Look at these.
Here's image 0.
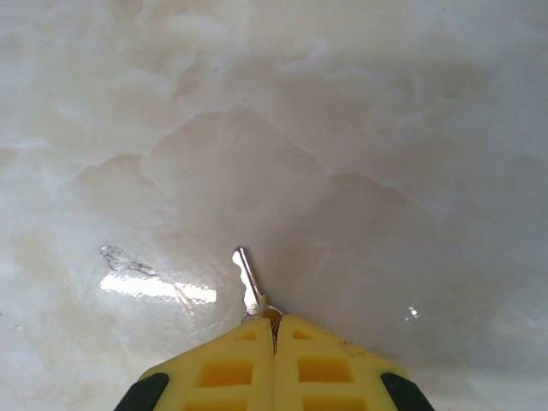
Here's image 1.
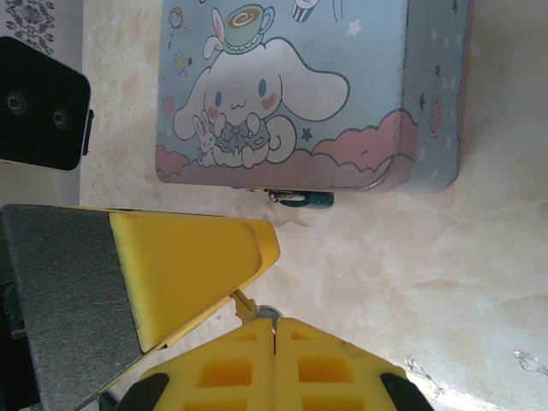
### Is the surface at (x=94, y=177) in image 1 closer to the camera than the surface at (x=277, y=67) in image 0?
No

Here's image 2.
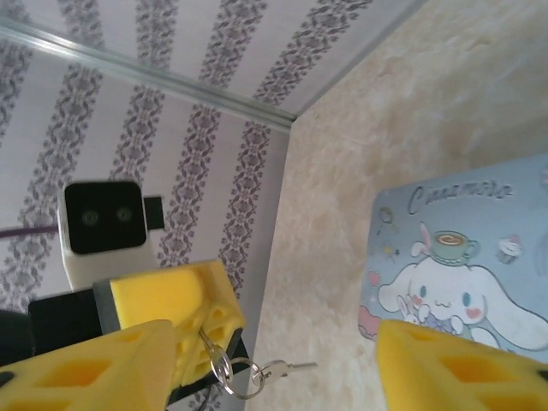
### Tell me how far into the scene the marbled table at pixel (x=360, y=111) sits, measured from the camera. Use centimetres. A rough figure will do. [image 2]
52cm

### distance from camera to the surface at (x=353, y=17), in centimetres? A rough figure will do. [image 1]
12cm

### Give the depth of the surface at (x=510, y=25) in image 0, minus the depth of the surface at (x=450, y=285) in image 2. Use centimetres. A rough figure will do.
-14cm

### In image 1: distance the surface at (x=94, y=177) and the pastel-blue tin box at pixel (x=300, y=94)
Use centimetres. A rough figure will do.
51cm

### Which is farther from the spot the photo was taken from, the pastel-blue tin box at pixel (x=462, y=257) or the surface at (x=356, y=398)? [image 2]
The surface at (x=356, y=398)

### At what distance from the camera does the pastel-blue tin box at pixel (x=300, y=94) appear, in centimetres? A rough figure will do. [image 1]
14cm

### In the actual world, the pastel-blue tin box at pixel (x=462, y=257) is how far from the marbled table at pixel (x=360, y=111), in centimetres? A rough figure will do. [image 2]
36cm

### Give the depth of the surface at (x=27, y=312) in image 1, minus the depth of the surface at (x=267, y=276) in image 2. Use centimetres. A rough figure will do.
-66cm

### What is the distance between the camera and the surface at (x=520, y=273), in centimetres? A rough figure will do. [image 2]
17cm

